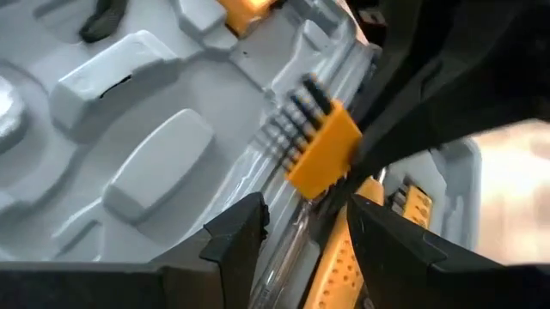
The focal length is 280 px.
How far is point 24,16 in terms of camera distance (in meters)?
0.110

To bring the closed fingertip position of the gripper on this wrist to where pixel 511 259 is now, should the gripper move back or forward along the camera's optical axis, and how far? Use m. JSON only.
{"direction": "forward", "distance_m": 0.123}

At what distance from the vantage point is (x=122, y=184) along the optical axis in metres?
0.104

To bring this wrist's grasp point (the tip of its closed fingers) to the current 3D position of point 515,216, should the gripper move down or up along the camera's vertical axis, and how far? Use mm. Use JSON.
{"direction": "down", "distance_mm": 37}

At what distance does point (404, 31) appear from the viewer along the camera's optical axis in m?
0.098

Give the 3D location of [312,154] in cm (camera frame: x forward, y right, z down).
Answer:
(10.9, 1.4, -0.1)

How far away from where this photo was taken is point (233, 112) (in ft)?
0.479

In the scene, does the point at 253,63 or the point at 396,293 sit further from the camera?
the point at 253,63

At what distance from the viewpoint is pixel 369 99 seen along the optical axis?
10.7 centimetres

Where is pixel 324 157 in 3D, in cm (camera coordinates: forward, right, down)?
(11.1, 1.9, 0.0)

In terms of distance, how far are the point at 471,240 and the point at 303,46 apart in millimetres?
160

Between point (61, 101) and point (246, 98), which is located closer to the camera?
point (61, 101)

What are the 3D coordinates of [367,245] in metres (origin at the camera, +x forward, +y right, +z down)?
(0.086, 0.028, 0.027)

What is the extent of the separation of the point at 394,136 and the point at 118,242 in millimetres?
109

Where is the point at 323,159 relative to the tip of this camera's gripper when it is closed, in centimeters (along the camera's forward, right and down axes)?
(0.1, 0.8, -1.8)

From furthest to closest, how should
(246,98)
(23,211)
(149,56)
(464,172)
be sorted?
(464,172), (246,98), (149,56), (23,211)

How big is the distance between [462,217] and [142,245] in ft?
0.631

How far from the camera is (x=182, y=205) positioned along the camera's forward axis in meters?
0.117

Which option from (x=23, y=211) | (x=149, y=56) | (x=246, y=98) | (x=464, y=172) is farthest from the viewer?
(x=464, y=172)

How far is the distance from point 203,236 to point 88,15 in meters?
0.120

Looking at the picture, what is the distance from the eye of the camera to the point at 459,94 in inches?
3.34

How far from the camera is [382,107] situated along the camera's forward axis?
106mm

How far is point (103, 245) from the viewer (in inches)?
3.99

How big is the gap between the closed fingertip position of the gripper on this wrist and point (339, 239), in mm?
32

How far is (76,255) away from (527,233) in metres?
0.349

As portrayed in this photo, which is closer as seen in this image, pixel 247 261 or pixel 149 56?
pixel 247 261

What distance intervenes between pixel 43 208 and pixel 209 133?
6.6 cm
